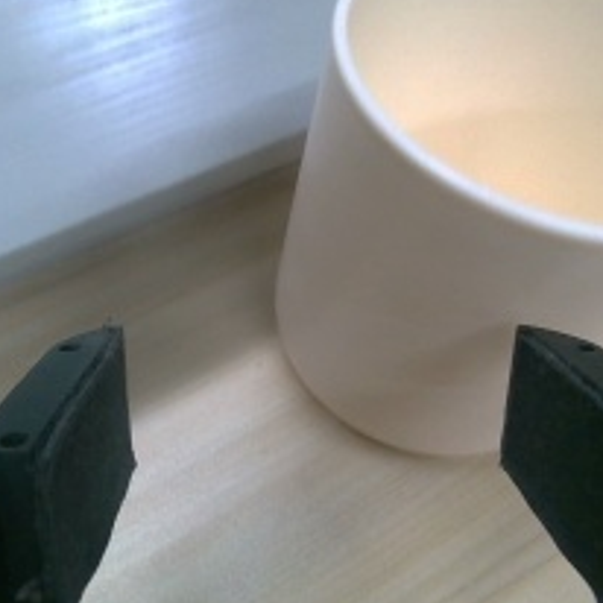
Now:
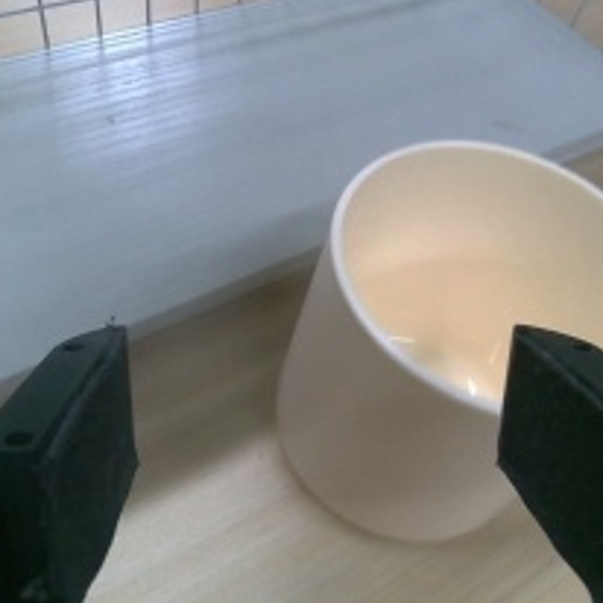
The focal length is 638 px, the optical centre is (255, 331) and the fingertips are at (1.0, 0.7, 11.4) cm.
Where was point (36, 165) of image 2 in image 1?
out of view
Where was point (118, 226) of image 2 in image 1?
[82, 108]
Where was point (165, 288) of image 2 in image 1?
[140, 174]
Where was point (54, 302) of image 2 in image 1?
[5, 195]
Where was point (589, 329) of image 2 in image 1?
out of view
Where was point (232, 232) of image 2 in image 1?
[220, 110]
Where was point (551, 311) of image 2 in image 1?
out of view
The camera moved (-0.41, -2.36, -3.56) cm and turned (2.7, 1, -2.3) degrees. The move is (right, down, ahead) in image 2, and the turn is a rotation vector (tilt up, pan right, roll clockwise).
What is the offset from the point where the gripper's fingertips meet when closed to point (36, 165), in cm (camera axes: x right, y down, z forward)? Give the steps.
In image 1: out of view, so can't triangulate
Estimated depth ≈ 24.6 cm
Right of the camera = (x − centre x) × depth ÷ focal length = (36 − 255) × 24.6 ÷ 638 = -8.4 cm
Down from the camera = (y − centre y) × depth ÷ focal length = (165 − 331) × 24.6 ÷ 638 = -6.4 cm
Offset = (right, down, depth) − fingertips = (-8.4, -6.4, 24.6) − (1.0, 0.7, 11.4) = (-9.4, -7.1, 13.2) cm
Between the fingers? no
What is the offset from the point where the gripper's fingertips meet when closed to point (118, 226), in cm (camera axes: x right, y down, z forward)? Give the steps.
In image 1: (82, 108)
Lens distortion: small
Corrected for the turn = (82, 108) rotated by (-2.7, -1, 2.3) degrees = (81, 133)
Disparity in y = 133 − 226 = -93 px
Pixels from centre = 133 − 331 = -198 px
Depth = (focal length × move down − pixels from centre × move ahead) ÷ disparity = (638 × (-2.36) − (-198) × (-3.56)) ÷ (-93) = (-1505.68 − 704.88) ÷ (-93) = -2210.56 ÷ (-93) = 23.8 cm
Right of the camera = (x − centre x) × depth ÷ focal length = (118 − 255) × 23.8 ÷ 638 = -5.1 cm
Down from the camera = (y − centre y) × depth ÷ focal length = (226 − 331) × 23.8 ÷ 638 = -3.9 cm
Offset = (right, down, depth) − fingertips = (-5.1, -3.9, 23.8) − (1.0, 0.7, 11.4) = (-6.1, -4.6, 12.4) cm
Between the fingers? no
